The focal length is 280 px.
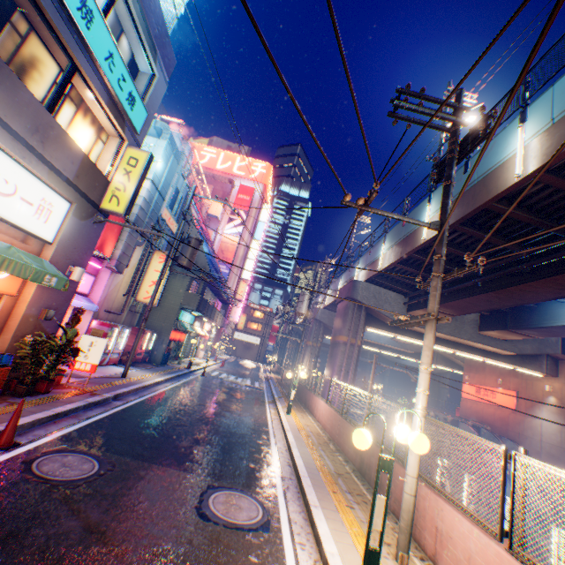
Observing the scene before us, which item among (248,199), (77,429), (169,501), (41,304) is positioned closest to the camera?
(169,501)

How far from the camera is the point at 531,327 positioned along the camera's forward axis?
16.6 meters

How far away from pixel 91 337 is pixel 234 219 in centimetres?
3662

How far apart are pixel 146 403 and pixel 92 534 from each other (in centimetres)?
704

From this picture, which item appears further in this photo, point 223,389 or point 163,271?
point 223,389

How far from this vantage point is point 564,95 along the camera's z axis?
7.53 m

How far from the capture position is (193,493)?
5.44m

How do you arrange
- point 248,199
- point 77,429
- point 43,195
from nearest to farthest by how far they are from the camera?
1. point 77,429
2. point 43,195
3. point 248,199

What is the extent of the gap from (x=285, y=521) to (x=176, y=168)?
1752cm

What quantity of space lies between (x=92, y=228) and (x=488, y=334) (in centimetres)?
2449

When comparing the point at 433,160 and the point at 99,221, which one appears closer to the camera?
the point at 433,160

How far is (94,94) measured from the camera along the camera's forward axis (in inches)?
317

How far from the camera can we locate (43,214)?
24.4ft

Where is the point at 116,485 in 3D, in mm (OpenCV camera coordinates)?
(-2962, 3625, 5055)

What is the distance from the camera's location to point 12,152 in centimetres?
615

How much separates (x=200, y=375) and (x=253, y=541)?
17.5m

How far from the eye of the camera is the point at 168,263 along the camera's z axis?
13.8 meters

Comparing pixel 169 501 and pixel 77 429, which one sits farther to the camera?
pixel 77 429

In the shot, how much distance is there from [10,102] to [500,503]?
36.4 ft

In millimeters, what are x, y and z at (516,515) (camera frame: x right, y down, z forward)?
(3017, 2995, 3637)

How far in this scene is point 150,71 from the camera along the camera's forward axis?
1048 centimetres

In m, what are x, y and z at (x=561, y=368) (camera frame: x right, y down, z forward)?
(21.31, 6.57, 21.55)

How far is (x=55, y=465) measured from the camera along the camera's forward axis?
5.14m
